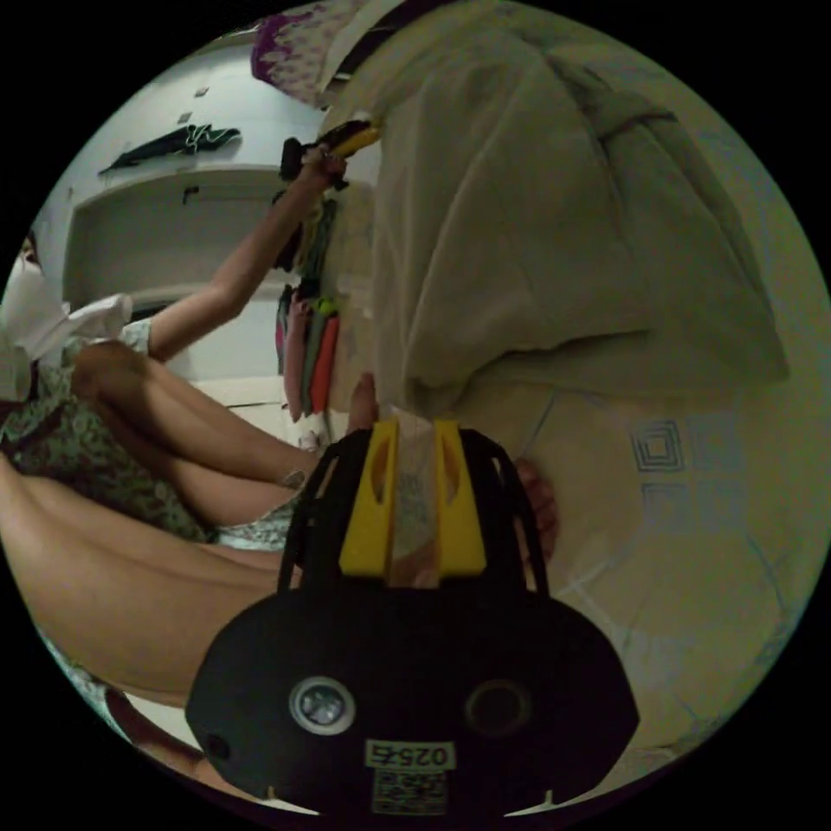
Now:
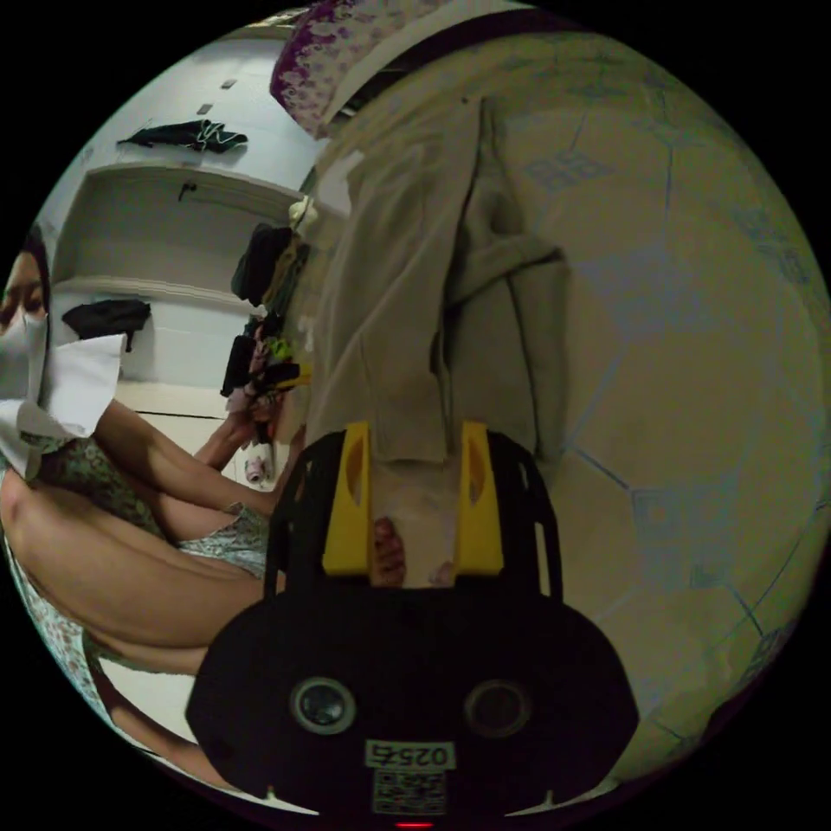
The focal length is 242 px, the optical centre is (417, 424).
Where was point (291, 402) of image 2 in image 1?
[344, 360]
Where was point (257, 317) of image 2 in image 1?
[291, 284]
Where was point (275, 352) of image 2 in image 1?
[317, 308]
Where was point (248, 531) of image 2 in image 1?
hidden
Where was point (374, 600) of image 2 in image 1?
on the gripper
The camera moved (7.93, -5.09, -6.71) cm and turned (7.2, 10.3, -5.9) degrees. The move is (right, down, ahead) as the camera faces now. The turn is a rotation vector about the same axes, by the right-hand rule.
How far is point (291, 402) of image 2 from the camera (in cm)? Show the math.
Same point in image 1: (344, 360)
Lens distortion: too large to triangulate
Depth by eye: about 60.3 cm
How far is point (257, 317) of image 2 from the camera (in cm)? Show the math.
Same point in image 1: (291, 284)
Lens distortion: too large to triangulate
Depth by eye: about 75.2 cm
